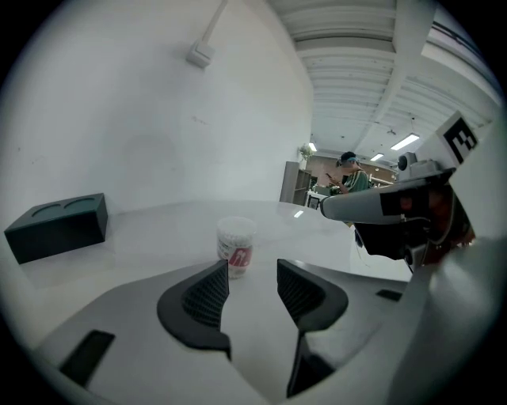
(1) In the real world, how wide is the container? No need to be exact. Tell me briefly.
Solution: It measures about 4 centimeters.
(2) Depth to the container, please. No need to be exact. Tell me briefly.
Solution: 14 centimeters.
